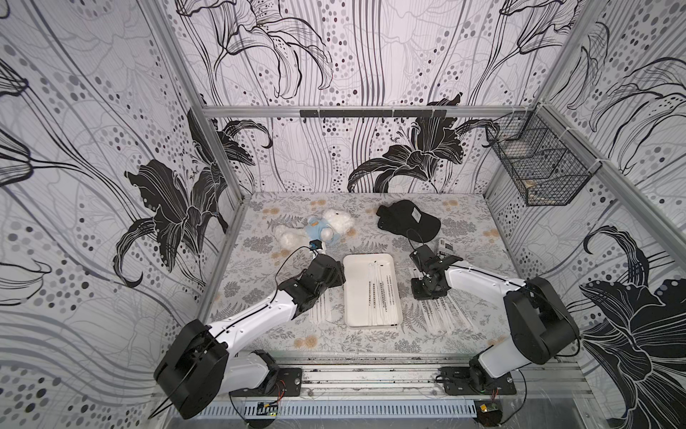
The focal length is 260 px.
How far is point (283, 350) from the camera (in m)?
0.818
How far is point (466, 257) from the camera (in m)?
1.027
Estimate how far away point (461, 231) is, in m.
1.106
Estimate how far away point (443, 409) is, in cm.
71.2
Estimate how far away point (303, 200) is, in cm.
122.9
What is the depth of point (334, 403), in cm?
72.5
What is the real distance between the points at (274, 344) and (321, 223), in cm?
44.2
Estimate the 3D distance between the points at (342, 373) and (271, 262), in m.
0.474
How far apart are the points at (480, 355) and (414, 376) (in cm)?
21.7
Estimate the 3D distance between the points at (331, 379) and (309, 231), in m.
0.501
